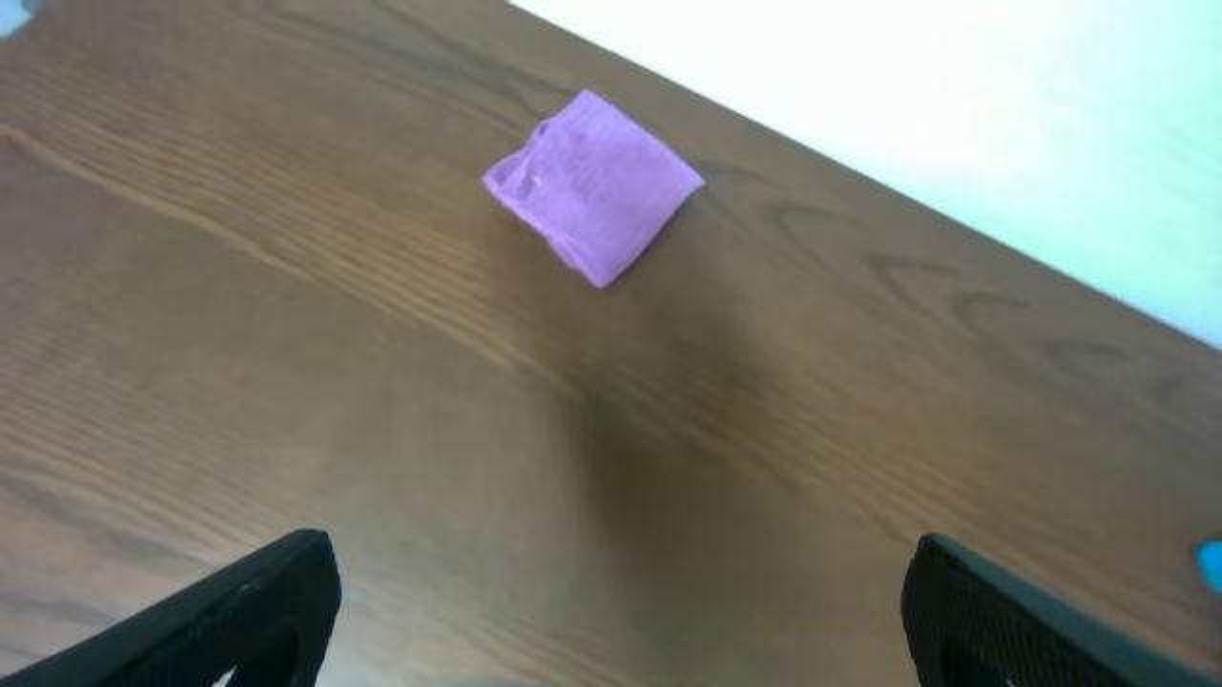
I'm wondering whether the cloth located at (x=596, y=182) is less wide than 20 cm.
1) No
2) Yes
2) Yes
